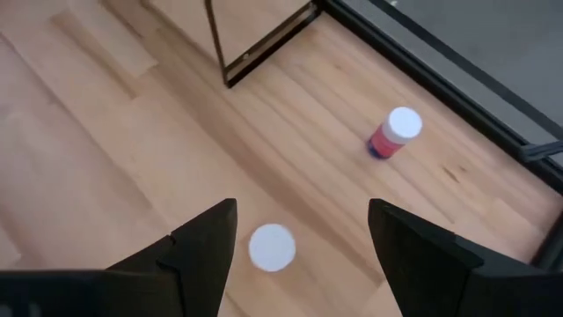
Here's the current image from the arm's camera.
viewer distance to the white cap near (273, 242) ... 0.281 m
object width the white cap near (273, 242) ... 0.045 m
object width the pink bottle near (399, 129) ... 0.034 m
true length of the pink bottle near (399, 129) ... 0.076 m
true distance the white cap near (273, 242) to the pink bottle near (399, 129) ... 0.182 m
